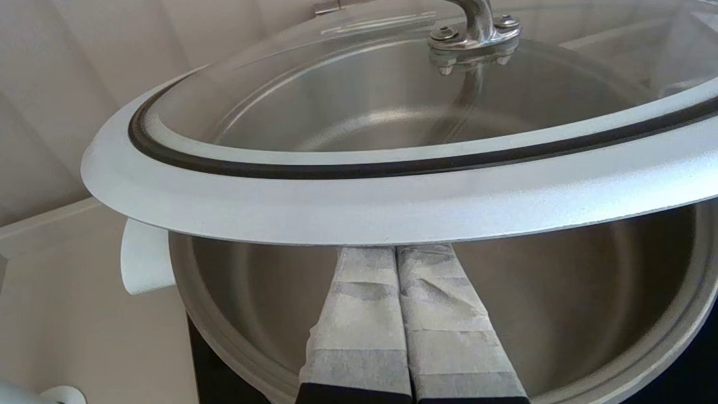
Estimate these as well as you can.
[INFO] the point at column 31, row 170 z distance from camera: 44cm.
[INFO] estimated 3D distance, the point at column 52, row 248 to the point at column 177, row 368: 20cm.
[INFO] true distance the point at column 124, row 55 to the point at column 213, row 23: 9cm.
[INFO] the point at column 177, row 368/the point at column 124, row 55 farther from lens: The point at column 124, row 55.
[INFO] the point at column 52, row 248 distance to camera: 40cm.
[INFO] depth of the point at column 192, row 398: 29cm.
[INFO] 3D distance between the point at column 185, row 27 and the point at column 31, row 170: 21cm.
